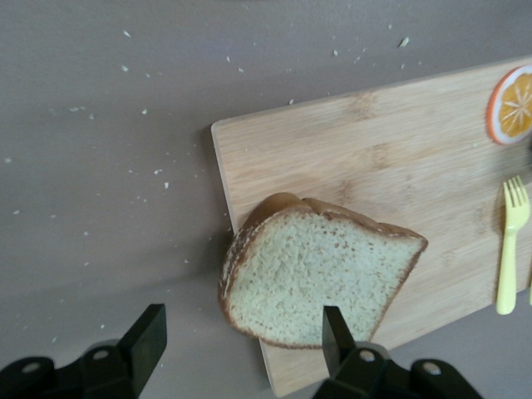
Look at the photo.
Query: Which direction, right or left, should a viewer glance to move from the bread slice located at (302, 255) over to the orange slice located at (510, 101) in this picture?
a. right
b. left
Result: a. right
Query: Starting at the bread slice located at (302, 255) and applying the offset to the orange slice located at (510, 101) twice, on which side of the orange slice located at (510, 101) do you land, left or right?
a. right
b. left
Result: a. right
